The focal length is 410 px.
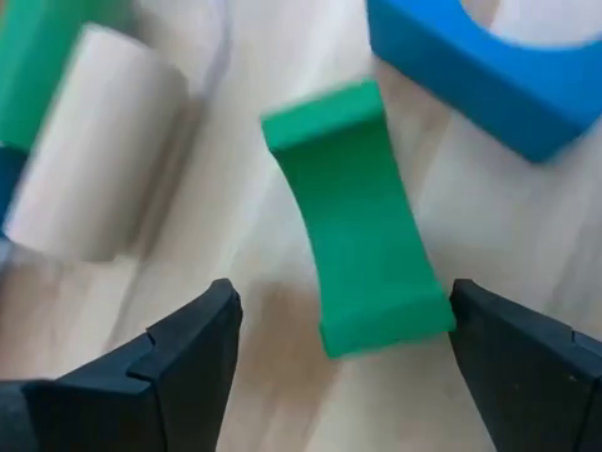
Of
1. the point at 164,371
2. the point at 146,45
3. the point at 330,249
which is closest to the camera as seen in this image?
the point at 164,371

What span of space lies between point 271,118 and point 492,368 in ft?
0.243

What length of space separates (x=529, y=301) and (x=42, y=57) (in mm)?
154

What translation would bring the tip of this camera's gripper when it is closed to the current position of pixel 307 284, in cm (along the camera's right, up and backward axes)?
(-0.9, 0.3, -1.3)

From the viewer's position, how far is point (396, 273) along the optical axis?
0.089 m

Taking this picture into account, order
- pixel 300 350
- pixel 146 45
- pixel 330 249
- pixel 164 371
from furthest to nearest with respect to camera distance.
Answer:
1. pixel 146 45
2. pixel 300 350
3. pixel 330 249
4. pixel 164 371

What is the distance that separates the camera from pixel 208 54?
13.6 centimetres

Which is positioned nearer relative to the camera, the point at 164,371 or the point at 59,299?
the point at 164,371

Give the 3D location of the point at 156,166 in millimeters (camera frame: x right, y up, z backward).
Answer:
(-44, 18, -125)

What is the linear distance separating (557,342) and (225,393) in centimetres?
6.6

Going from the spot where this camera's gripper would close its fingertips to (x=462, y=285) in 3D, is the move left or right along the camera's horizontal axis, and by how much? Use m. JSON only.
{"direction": "right", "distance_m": 0.028}

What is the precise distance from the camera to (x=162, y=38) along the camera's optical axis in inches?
5.50

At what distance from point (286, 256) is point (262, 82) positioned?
0.057 m

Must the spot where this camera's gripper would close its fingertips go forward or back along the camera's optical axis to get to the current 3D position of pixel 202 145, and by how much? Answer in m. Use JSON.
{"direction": "forward", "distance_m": 0.024}

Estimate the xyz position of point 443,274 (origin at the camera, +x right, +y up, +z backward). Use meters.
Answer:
(0.040, -0.014, -0.114)

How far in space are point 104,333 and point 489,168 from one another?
131mm

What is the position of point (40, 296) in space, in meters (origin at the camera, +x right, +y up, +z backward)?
(-0.090, -0.025, -0.140)

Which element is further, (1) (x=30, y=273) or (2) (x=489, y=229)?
(1) (x=30, y=273)

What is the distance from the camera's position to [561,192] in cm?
11.0

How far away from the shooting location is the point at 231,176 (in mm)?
130

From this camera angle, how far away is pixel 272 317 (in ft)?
0.404

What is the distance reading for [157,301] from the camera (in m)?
0.132

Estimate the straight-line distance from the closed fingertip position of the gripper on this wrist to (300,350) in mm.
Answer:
23

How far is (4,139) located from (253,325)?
0.090 metres

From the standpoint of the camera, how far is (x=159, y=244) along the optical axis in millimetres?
133

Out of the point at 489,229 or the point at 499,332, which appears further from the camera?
the point at 489,229

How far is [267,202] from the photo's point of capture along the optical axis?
0.127 m
